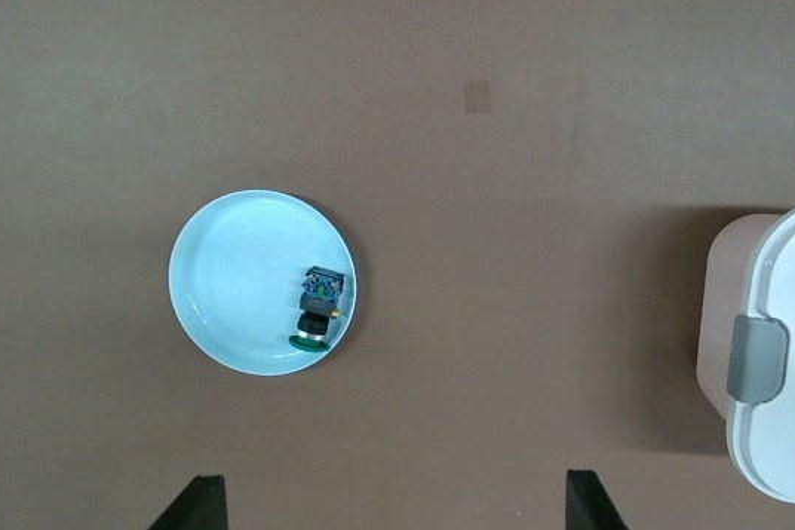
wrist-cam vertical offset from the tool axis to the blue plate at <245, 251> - 0.039 m up
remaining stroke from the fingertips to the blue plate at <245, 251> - 0.410 m
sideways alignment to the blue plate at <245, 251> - 0.180 m to the left
